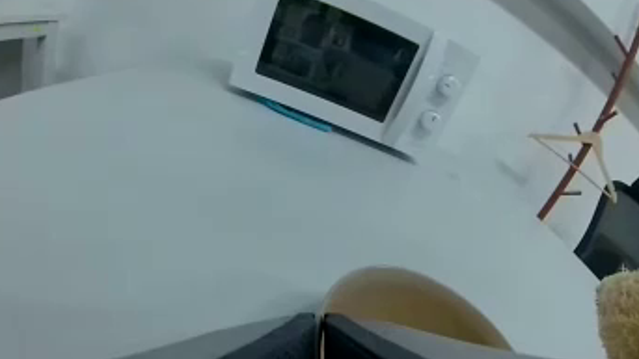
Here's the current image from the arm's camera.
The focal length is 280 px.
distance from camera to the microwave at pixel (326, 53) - 48.2 centimetres
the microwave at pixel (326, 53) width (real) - 23.4 centimetres
